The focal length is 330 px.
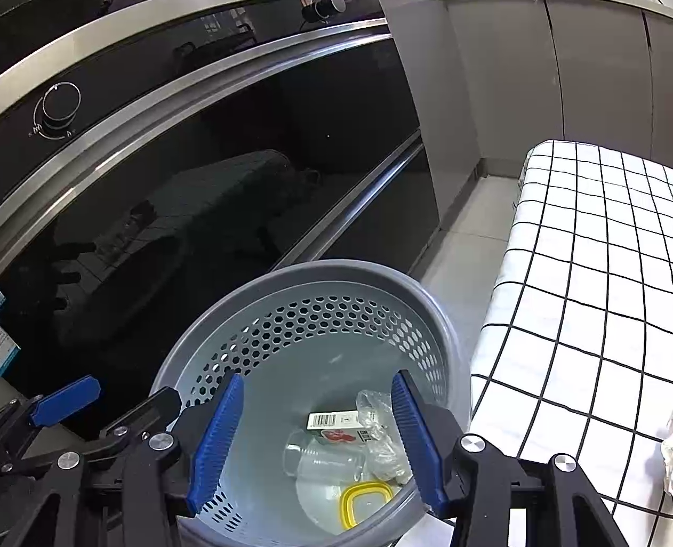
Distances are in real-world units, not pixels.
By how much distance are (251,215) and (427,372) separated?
0.300 m

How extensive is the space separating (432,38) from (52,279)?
1.029m

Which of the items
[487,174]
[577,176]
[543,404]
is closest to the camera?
[543,404]

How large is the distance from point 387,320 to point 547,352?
15.1cm

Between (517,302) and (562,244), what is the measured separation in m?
0.096

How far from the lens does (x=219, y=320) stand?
316 millimetres

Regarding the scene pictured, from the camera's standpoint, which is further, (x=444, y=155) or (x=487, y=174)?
(x=487, y=174)

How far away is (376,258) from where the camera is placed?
2.284 feet

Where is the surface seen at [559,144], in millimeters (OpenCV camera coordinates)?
(348, -208, 396)

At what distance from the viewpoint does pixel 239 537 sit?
155 mm

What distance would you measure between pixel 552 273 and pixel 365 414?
0.276 metres

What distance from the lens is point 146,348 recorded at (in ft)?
1.111

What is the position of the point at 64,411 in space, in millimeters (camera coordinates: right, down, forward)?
(-175, 85, 142)

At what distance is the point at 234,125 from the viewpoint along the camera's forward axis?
37.7 centimetres

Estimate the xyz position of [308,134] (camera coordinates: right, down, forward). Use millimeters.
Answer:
(-41, -218, 478)

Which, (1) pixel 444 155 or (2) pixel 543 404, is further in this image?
(1) pixel 444 155

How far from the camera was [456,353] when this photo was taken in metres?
0.196

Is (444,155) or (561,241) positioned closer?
(561,241)

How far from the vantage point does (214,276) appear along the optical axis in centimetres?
40.1

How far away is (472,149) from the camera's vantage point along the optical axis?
3.583 ft

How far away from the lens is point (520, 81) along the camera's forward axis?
34.05 inches

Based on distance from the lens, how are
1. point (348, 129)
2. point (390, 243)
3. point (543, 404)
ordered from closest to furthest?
point (543, 404) → point (348, 129) → point (390, 243)

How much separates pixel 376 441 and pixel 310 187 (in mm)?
379
